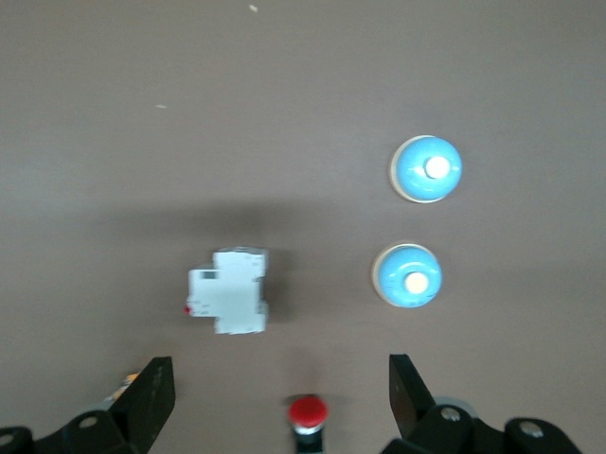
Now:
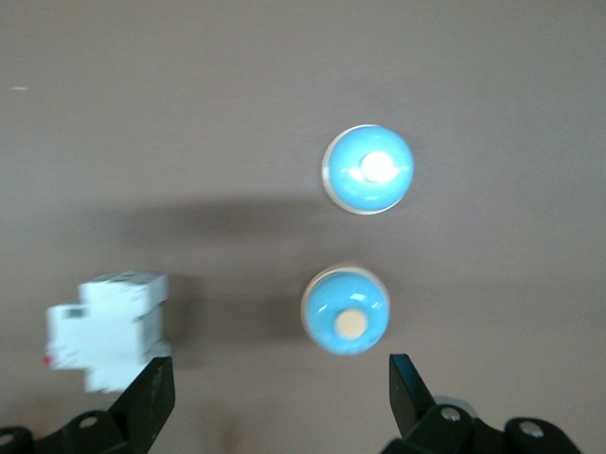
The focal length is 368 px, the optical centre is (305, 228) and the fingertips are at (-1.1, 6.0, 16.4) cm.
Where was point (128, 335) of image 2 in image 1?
[247, 292]
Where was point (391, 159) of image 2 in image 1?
[447, 161]
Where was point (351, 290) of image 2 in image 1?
[413, 259]
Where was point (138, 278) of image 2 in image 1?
[251, 251]
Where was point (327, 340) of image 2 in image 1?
[394, 297]
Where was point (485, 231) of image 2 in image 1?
[512, 217]
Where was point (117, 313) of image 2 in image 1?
[240, 275]
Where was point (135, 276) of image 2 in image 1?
[248, 250]
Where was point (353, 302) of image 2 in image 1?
[416, 268]
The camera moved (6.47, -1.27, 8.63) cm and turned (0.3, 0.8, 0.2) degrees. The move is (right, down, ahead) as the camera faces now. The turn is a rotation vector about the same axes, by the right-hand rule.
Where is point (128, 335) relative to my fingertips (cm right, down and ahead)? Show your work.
Match in image 1: (247, 292)
Lens distortion: small
Corrected for the turn = (247, 292) rotated by (-0.3, -0.8, -0.2) degrees = (242, 294)
Shift in x = 242 - 128 = 114 px
Pixels from centre = 242 - 305 = -63 px
Depth = (focal length · move right - pixels from centre · move ahead) / shift = (368 · 6.47 - (-63) · 8.63) / 114 = (2380.96 - (-543.69)) / 114 = 2924.65 / 114 = 25.7 cm
Right of the camera = (x - centre x) · depth / focal length = (128 - 305) · 25.7 / 368 = -12.4 cm
Down from the camera = (y - centre y) · depth / focal length = (335 - 228) · 25.7 / 368 = 7.5 cm
Offset = (right, down, depth) - fingertips = (-12.4, 7.5, 25.7) - (-1.1, 6.0, 16.4) = (-11.3, 1.5, 9.3) cm
Is that point where the fingertips would close? no
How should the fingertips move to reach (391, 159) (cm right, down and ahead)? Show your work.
Match in image 1: (447, 161)
Lens distortion: small
Corrected for the turn = (447, 161) rotated by (-0.3, -0.8, -0.2) degrees = (441, 163)
Shift in x = 441 - 391 = 50 px
Pixels from centre = 441 - 305 = 136 px
Depth = (focal length · move right - pixels from centre · move ahead) / shift = (368 · 6.47 - 136 · 8.63) / 50 = (2380.96 - 1173.68) / 50 = 1207.28 / 50 = 24.1 cm
Right of the camera = (x - centre x) · depth / focal length = (391 - 305) · 24.1 / 368 = 5.6 cm
Down from the camera = (y - centre y) · depth / focal length = (159 - 228) · 24.1 / 368 = -4.5 cm
Offset = (right, down, depth) - fingertips = (5.6, -4.5, 24.1) - (-1.1, 6.0, 16.4) = (6.7, -10.5, 7.7) cm
Is that point where the fingertips would close? no
